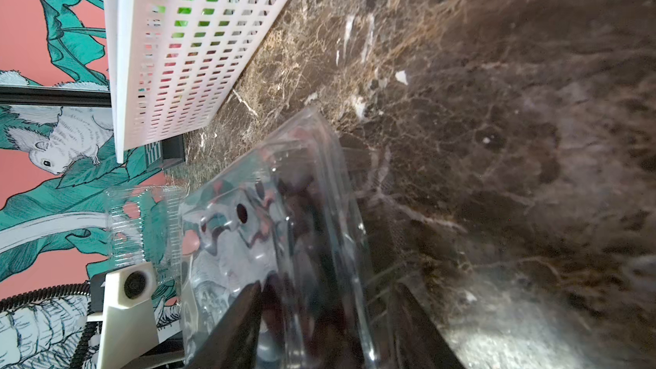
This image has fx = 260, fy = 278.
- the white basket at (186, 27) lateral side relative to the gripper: left
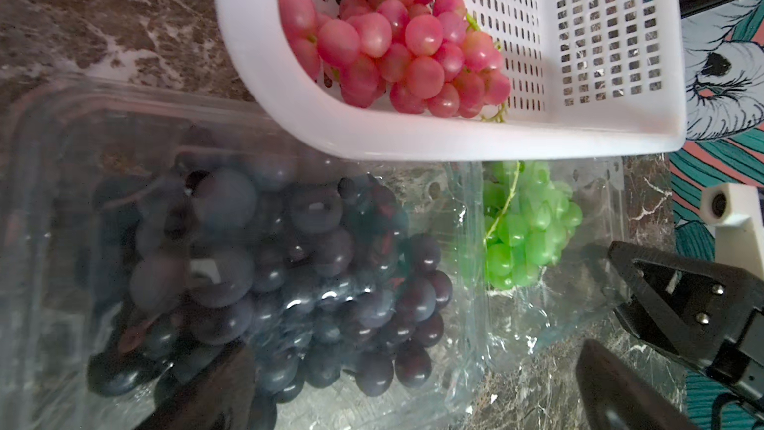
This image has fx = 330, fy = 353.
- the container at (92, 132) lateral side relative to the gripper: left
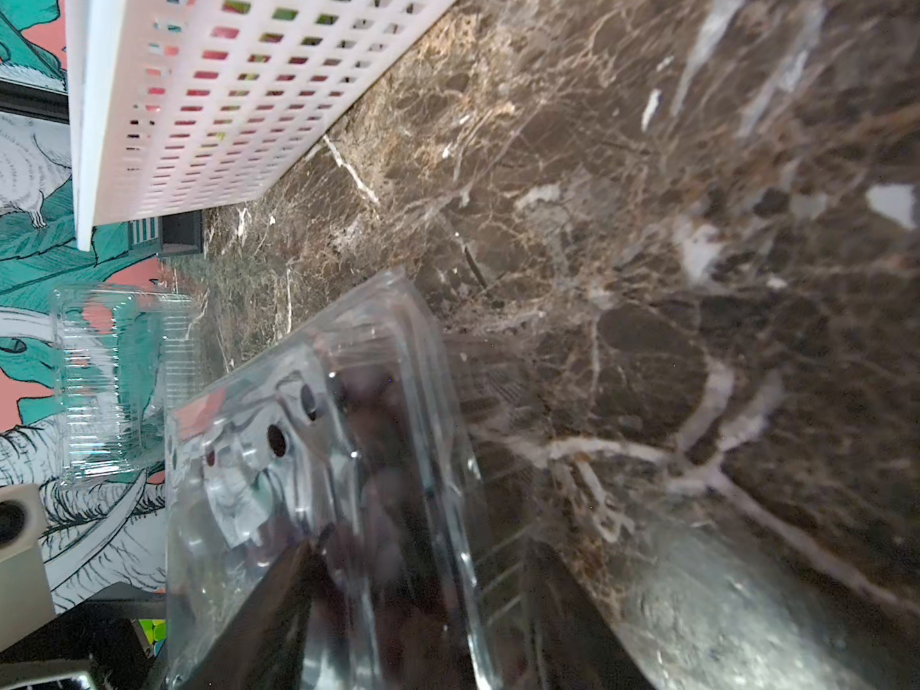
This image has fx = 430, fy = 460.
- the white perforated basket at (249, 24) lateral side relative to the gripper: left
